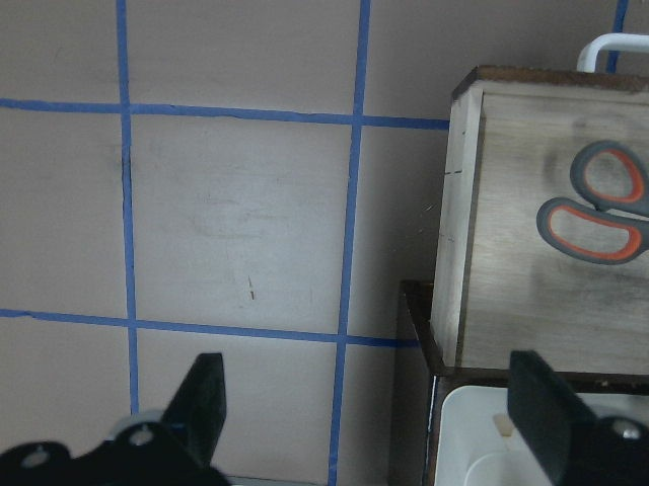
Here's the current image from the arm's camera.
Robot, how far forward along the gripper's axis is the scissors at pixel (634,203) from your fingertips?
Something like 21.7 cm.

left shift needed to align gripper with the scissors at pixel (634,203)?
no

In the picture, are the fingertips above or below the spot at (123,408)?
The fingertips appear above the spot at (123,408) in the picture.

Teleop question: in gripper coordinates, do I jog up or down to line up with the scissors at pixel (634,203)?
Shift up.

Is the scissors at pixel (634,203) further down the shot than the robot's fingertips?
No.

